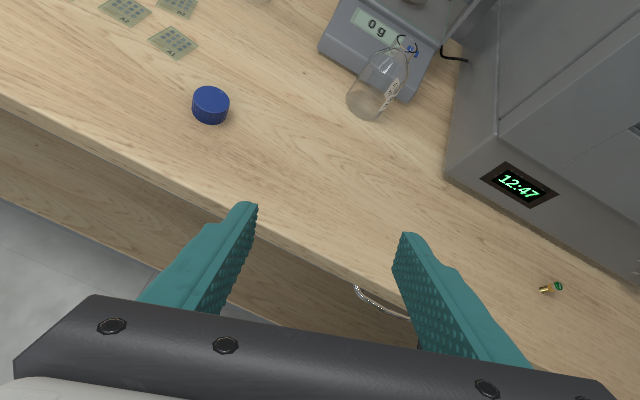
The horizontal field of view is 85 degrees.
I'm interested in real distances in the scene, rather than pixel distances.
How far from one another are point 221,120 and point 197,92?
0.151 ft

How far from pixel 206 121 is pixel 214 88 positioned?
0.047 metres

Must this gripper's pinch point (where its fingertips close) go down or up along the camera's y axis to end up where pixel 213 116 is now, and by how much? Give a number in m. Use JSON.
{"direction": "up", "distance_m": 0.131}

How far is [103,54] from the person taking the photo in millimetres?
461

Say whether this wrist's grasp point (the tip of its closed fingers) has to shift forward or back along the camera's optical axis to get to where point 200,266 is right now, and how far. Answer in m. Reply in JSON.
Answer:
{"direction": "back", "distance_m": 0.076}

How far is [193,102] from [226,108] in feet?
0.140

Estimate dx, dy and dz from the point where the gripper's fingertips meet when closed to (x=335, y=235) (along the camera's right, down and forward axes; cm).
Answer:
(1.8, 2.8, 28.9)

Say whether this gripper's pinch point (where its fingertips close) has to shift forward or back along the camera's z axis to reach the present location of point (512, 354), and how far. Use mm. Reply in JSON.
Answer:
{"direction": "back", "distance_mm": 88}

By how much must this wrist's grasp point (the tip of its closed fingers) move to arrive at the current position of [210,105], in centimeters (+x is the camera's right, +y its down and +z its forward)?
(-14.8, -14.5, 27.4)

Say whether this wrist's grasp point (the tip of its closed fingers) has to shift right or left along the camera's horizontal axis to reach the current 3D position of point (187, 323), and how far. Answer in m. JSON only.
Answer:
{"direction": "left", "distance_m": 0.029}

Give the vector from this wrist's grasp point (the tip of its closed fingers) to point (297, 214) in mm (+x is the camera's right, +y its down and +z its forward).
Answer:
(-34, -1, 281)

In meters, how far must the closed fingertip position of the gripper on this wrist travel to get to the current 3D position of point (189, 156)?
0.317

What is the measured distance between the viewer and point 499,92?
0.551 metres

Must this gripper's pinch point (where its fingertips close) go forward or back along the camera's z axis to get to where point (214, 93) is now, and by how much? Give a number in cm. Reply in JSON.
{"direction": "forward", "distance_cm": 28.5}

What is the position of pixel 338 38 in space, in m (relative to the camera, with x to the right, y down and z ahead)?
(0.033, -0.287, 0.618)

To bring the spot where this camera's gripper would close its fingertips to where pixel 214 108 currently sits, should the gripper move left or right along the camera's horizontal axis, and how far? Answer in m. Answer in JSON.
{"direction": "left", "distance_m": 0.143}

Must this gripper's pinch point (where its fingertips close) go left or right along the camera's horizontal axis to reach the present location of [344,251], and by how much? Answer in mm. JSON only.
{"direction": "right", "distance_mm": 29}

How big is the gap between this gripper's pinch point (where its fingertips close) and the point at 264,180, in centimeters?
29.9

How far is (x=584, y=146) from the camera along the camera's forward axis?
1.526 ft

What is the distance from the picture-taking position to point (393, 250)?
1.642ft
